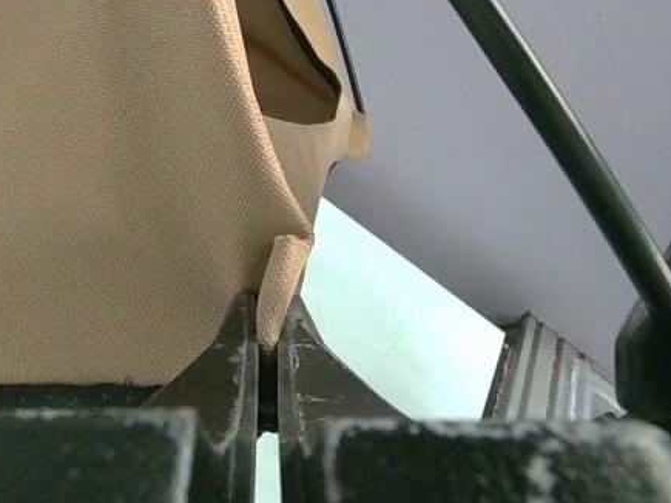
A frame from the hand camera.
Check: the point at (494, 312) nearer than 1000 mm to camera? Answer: yes
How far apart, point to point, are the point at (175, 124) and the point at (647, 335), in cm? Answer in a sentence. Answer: distance from the point at (175, 124) to the point at (647, 335) is roughly 10.9 cm
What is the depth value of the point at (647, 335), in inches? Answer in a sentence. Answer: Seen from the camera, the point at (647, 335) lies at a depth of 4.2 in.
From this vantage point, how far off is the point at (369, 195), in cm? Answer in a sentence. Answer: Relative to the camera, the point at (369, 195) sits at a depth of 76.2 cm.
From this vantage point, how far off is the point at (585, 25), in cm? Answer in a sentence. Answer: Relative to the camera, the point at (585, 25) sits at a depth of 60.5 cm.
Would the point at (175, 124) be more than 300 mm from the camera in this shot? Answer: no
